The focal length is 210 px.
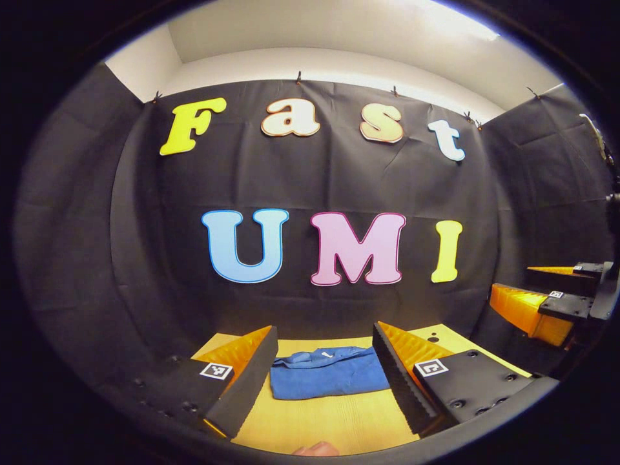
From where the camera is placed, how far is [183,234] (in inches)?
29.02

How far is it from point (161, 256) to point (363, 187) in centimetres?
91.7

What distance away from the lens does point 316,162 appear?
76.3 centimetres

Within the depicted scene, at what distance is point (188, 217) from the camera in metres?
0.738

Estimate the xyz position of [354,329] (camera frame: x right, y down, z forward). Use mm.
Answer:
(187, 475, 790)

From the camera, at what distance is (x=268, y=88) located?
2.423 ft

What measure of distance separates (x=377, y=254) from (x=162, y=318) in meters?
0.988

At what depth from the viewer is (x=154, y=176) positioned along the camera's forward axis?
710mm

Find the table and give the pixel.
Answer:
(334, 420)

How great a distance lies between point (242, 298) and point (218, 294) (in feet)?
0.342

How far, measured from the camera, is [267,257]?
2.449ft

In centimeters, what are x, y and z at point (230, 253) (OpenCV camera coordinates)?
(-30.3, 8.8, 73.9)

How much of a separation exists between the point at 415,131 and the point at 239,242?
0.960 m

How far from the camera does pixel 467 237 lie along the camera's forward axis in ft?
2.592

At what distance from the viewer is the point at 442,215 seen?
2.554 feet
